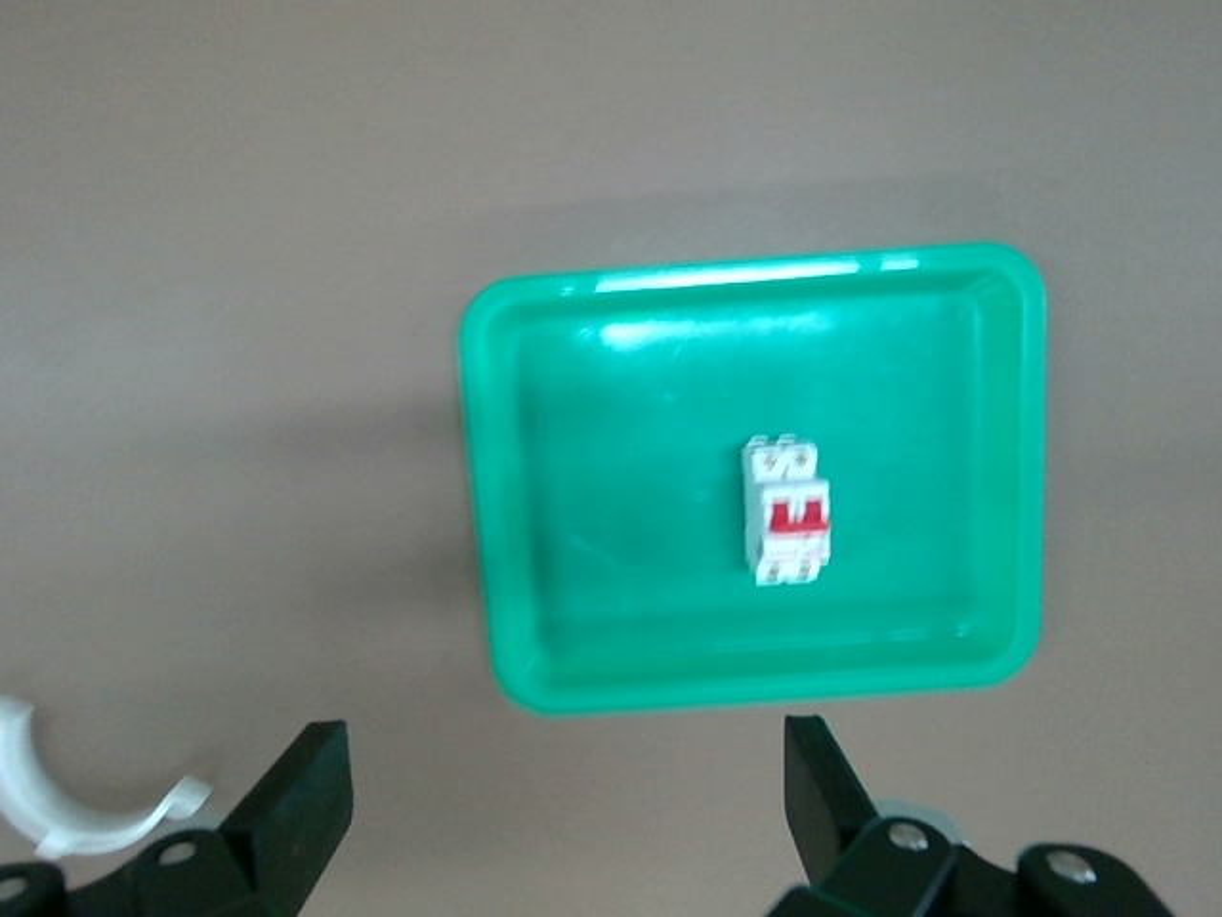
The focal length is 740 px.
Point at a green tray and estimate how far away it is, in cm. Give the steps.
Position in the image: (621, 386)
Endpoints: (476, 501), (1041, 460)
Span in the image = √((1041 − 476)² + (501 − 460)²) = 566 px
Physical span ≈ 33.2 cm
Depth = focal length × physical span / span in the image = 740 × 33.2 / 566 = 43.4 cm
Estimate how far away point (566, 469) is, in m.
0.461
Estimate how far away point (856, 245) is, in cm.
43.7
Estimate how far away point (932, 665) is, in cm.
45.4
